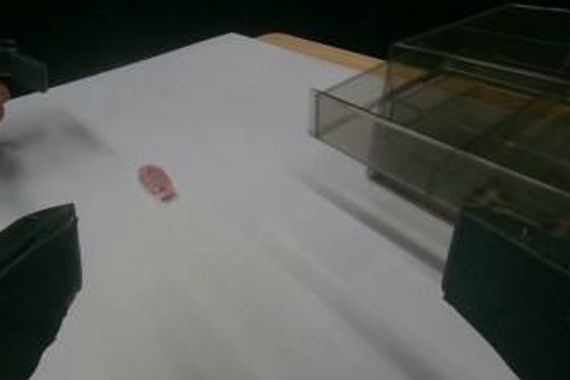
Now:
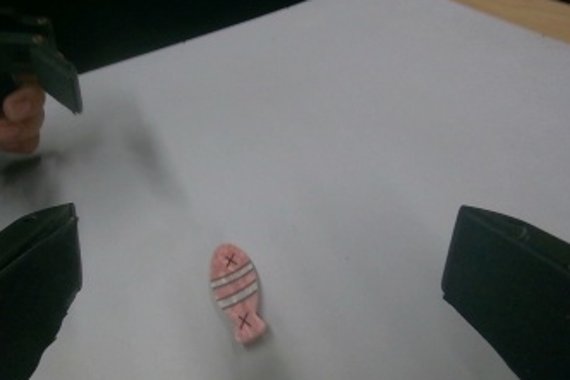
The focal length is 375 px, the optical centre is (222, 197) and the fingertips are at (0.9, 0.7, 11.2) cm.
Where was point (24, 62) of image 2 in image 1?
[1, 65]
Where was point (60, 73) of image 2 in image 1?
[34, 66]
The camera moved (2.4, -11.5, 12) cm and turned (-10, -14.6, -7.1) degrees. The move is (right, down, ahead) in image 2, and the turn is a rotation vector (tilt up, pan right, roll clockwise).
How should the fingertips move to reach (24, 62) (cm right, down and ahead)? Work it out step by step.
In image 1: (1, 65)
Lens distortion: small
Without the rotation = (1, 65) rotated by (10, 14.6, 7.1) degrees = (124, -16)
Parallax in x = 124 - 24 = 100 px
Pixels from centre = 124 - 222 = -98 px
Depth = (focal length × move right - pixels from centre × move ahead) / parallax = (375 × 2.4 - (-98) × 12) / 100 = (900 - (-1176)) / 100 = 2076 / 100 = 20.8 cm
Right of the camera = (x - centre x) × depth / focal length = (24 - 222) × 20.8 / 375 = -11.0 cm
Down from the camera = (y - centre y) × depth / focal length = (62 - 197) × 20.8 / 375 = -7.5 cm
Offset = (right, down, depth) - fingertips = (-11.0, -7.5, 20.8) - (0.9, 0.7, 11.2) = (-11.9, -8.2, 9.6) cm
If I closed now, would that point be between the fingertips? no
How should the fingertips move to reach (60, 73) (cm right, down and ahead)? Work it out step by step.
In image 1: (34, 66)
Lens distortion: small
Without the rotation = (34, 66) rotated by (10, 14.6, 7.1) degrees = (153, -15)
Parallax in x = 153 - 60 = 93 px
Pixels from centre = 153 - 222 = -69 px
Depth = (focal length × move right - pixels from centre × move ahead) / parallax = (375 × 2.4 - (-69) × 12) / 93 = (900 - (-828)) / 93 = 1728 / 93 = 18.6 cm
Right of the camera = (x - centre x) × depth / focal length = (60 - 222) × 18.6 / 375 = -8.0 cm
Down from the camera = (y - centre y) × depth / focal length = (73 - 197) × 18.6 / 375 = -6.2 cm
Offset = (right, down, depth) - fingertips = (-8.0, -6.2, 18.6) - (0.9, 0.7, 11.2) = (-8.9, -6.9, 7.4) cm
If I closed now, would that point be between the fingertips? no
